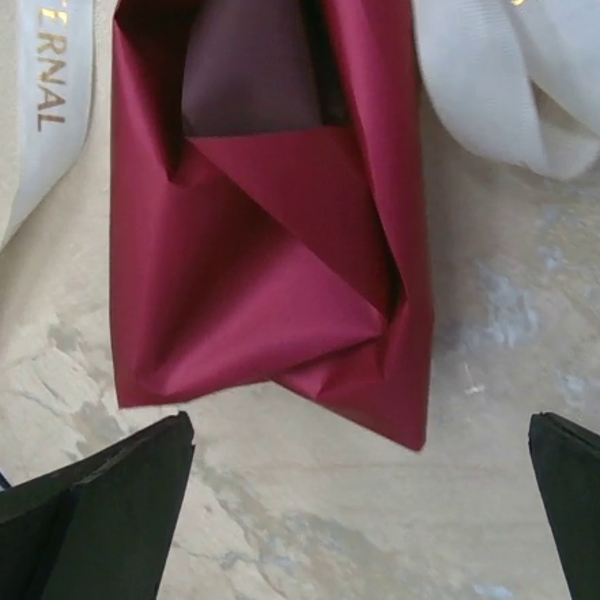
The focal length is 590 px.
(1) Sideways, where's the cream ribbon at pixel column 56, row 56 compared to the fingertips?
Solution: Left 11.9 centimetres.
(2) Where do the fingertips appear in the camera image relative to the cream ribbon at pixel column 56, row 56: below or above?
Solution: Below.
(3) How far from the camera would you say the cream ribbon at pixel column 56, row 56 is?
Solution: 22.9 centimetres.
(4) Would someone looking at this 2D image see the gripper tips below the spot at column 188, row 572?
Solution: No.
